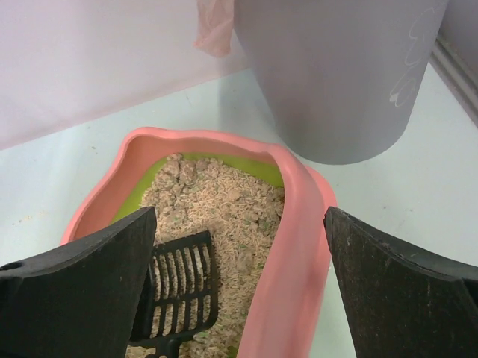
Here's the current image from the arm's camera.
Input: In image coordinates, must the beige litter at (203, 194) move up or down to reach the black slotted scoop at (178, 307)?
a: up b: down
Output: b: down
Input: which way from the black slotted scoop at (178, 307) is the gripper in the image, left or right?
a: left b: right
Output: b: right
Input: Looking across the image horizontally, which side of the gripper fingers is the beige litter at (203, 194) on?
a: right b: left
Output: b: left
